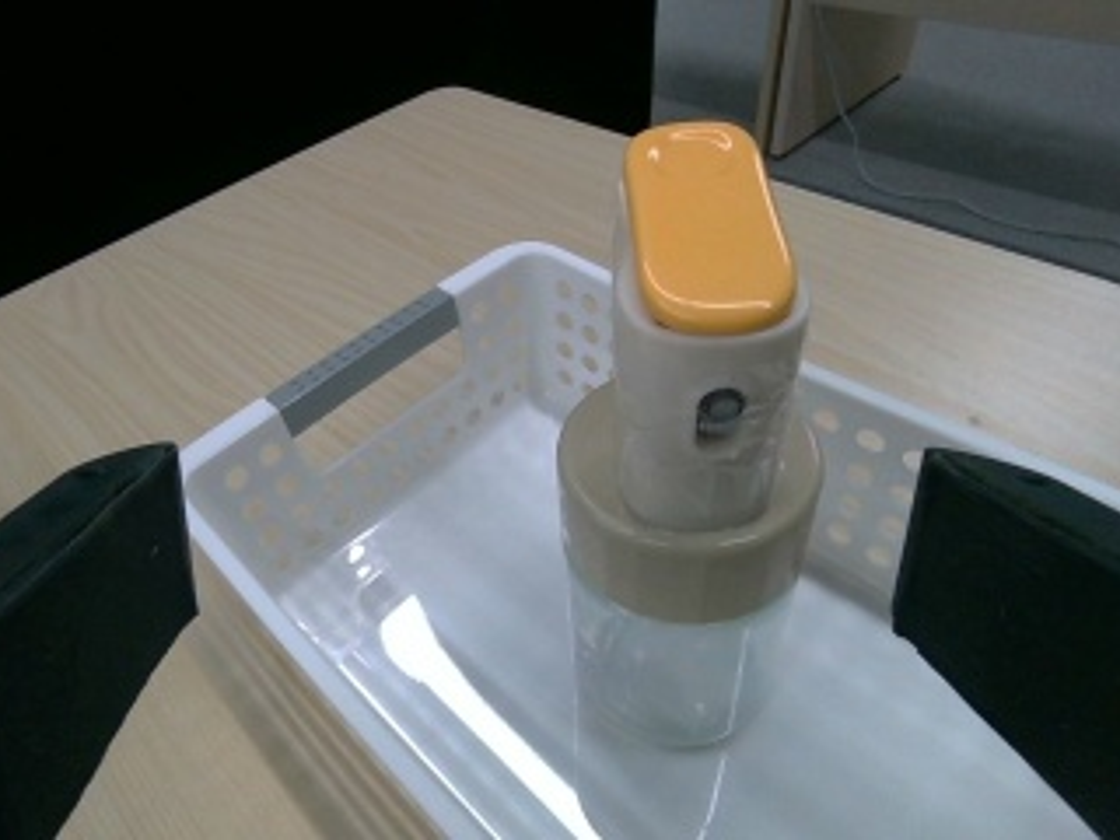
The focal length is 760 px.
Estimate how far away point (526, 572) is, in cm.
28.2
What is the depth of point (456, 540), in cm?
29.6
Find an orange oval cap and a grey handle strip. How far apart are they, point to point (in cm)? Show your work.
Orange oval cap: at (712, 267), depth ≈ 12.9 cm
Grey handle strip: at (330, 379), depth ≈ 26.3 cm
Offset in the image plane ≈ 9.0 cm
Depth offset = 26.3 − 12.9 = 13.4 cm
Distance = √(offset in the image plane² + depth offset²) = √(9.0² + 13.4²) = 16.1 cm
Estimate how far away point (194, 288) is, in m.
0.457
